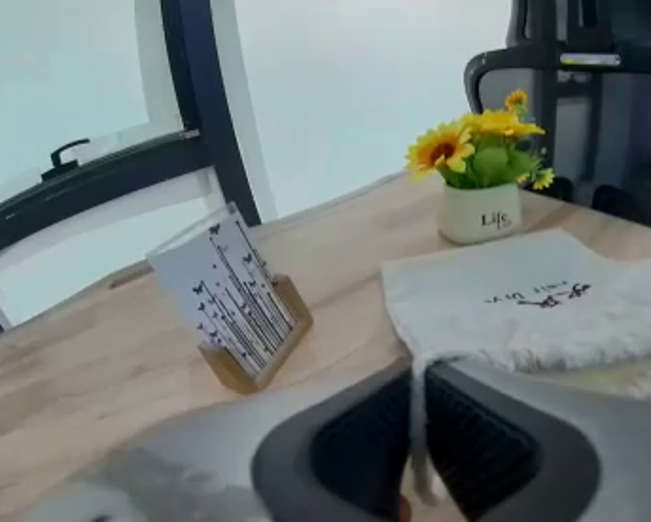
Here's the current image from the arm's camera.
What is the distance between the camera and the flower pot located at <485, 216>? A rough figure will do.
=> ~33 centimeters
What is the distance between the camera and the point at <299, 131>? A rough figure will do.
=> ~84 centimeters
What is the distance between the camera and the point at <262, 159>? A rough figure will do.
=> ~85 centimeters
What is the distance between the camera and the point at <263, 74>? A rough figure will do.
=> ~73 centimeters
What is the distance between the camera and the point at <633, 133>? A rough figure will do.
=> ~27 centimeters
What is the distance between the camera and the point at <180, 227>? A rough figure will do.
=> ~83 centimeters
